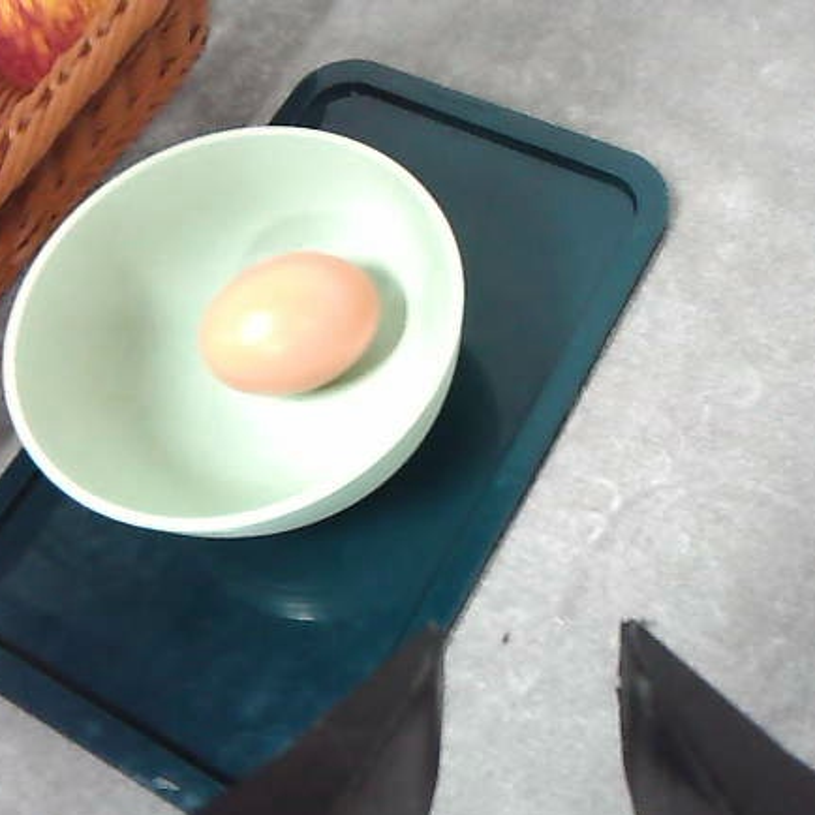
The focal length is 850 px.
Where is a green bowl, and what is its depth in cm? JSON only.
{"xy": [158, 432], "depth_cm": 28.1}
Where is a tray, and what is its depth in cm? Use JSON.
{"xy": [532, 320], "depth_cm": 30.6}
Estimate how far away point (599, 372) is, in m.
0.300
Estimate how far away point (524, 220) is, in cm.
32.2
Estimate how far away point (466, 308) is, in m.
0.310
